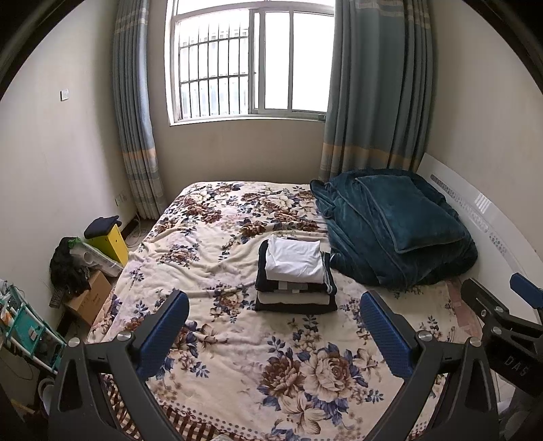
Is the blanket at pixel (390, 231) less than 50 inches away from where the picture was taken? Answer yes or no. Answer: yes
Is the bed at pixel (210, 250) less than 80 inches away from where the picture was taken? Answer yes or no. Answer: yes
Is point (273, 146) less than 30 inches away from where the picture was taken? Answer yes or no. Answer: no
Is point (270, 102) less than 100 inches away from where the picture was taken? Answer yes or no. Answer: yes
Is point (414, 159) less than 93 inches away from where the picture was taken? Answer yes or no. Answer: yes
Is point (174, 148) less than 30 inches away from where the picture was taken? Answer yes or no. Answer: no
